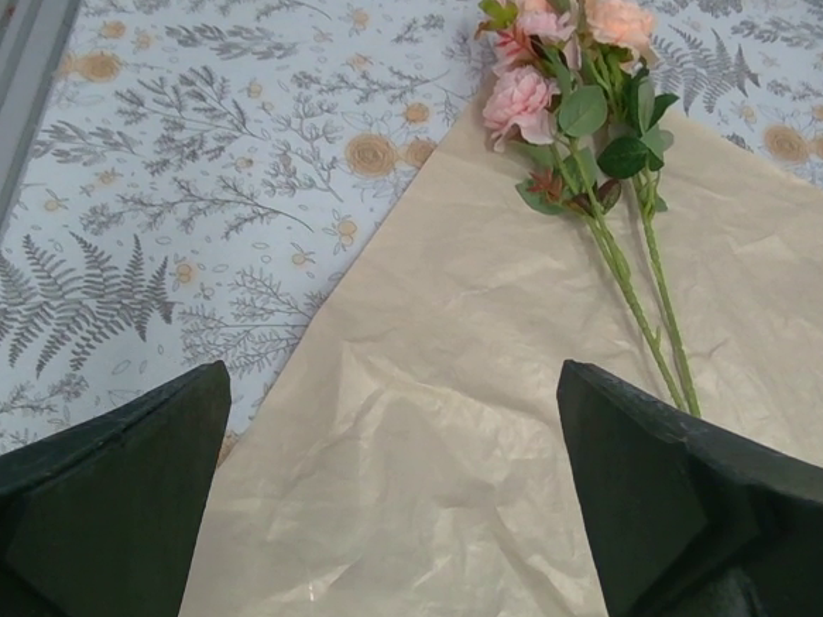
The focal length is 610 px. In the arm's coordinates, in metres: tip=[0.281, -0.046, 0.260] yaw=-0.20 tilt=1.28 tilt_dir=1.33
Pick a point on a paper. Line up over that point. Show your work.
Paper: pixel (391, 523)
Going straight down, the gripper lands at: (350, 485)
Gap right in the image ≈ 0.025 m
Gap up in the image ≈ -0.022 m
Image right, in the arm's axes = (cos(yaw), sin(yaw)) = (cos(-0.20), sin(-0.20)) = (0.980, -0.199)
Image up, in the arm's axes = (-sin(yaw), cos(yaw)) = (0.199, 0.980)
Move = gap right × image right + gap up × image up = 0.025 × (0.980, -0.199) + (-0.022) × (0.199, 0.980) = (0.020, -0.027) m
Target = tip + move = (0.281, -0.046) + (0.020, -0.027) = (0.301, -0.073) m
Distance to move = √(0.020² + (-0.027)²) = 0.034 m
Lined up already (within 0.02 m)? 0.034 ≥ 0.02, so no
